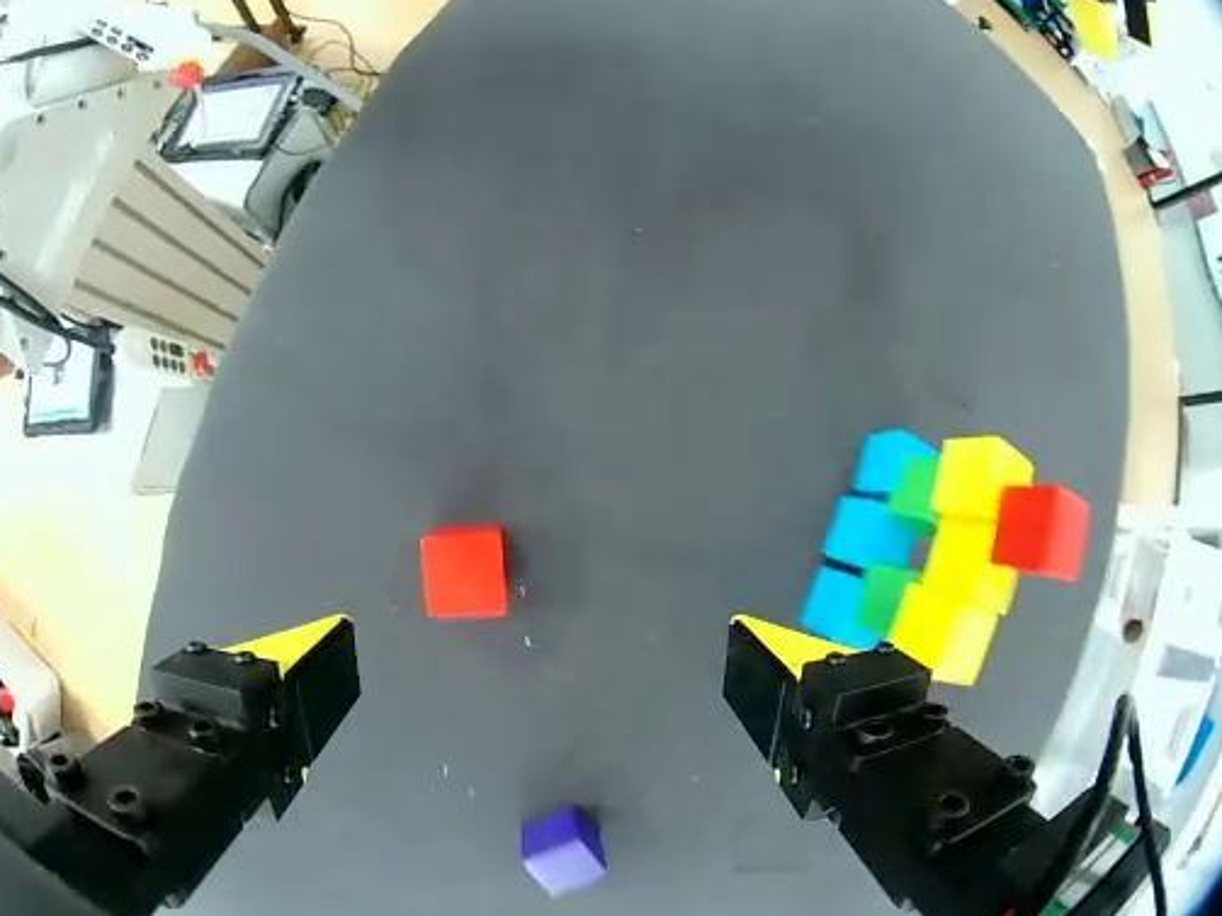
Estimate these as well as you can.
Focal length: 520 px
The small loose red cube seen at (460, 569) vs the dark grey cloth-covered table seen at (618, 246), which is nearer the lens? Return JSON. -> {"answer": "small loose red cube"}
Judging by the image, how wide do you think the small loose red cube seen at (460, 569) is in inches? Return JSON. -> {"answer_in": 1.3}
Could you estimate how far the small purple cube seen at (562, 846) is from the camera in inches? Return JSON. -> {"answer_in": 7.0}
